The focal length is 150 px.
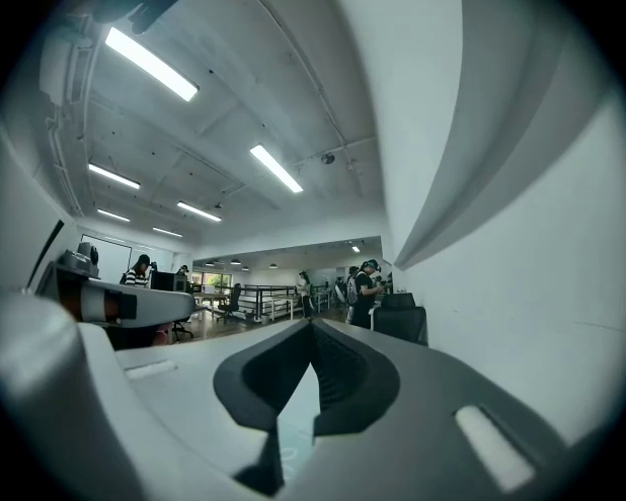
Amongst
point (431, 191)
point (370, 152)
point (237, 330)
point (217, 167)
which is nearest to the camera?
point (431, 191)

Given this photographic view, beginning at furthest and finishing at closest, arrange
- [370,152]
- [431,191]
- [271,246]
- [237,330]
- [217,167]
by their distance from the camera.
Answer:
1. [271,246]
2. [237,330]
3. [217,167]
4. [370,152]
5. [431,191]

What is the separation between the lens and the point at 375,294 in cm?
227.1

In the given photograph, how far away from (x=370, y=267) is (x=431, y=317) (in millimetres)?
1403

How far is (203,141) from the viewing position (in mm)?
1987

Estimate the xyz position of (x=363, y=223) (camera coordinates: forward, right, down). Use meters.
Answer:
(3.364, 1.146, -0.625)

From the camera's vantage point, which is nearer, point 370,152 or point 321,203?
point 370,152

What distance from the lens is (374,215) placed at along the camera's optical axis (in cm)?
328.2

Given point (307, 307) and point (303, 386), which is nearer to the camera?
point (303, 386)

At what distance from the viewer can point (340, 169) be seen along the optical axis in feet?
8.809

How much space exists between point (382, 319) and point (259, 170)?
11.080 ft

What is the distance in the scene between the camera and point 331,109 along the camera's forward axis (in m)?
1.482

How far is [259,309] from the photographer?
4.138m

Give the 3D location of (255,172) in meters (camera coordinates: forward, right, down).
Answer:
(2.960, -1.234, -1.675)

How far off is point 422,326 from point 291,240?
3546mm

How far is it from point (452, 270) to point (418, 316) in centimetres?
79.7

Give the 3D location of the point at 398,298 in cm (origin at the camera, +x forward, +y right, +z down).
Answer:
(144.8, 89.6, 50.3)

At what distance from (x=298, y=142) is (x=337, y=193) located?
1.670 meters

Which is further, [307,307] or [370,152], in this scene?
[307,307]

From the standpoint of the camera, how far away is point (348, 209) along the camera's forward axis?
11.757ft

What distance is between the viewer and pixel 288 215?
4.317m

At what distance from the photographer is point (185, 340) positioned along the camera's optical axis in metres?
2.156

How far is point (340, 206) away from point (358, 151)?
1.640m
